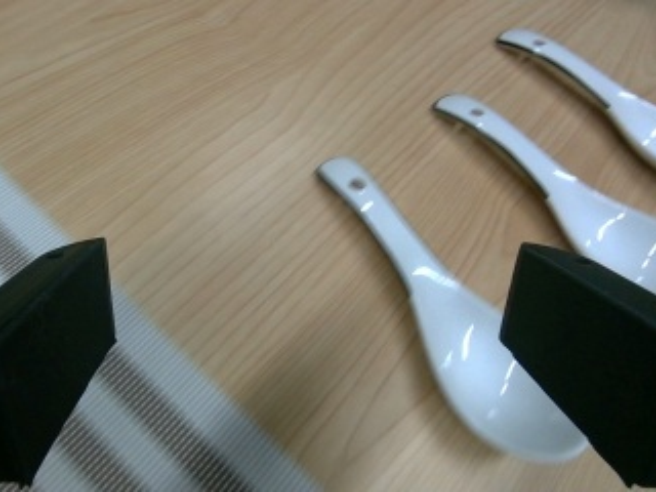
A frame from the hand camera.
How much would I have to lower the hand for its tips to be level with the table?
5.8 cm
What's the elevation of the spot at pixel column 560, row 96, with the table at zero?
0.0 cm
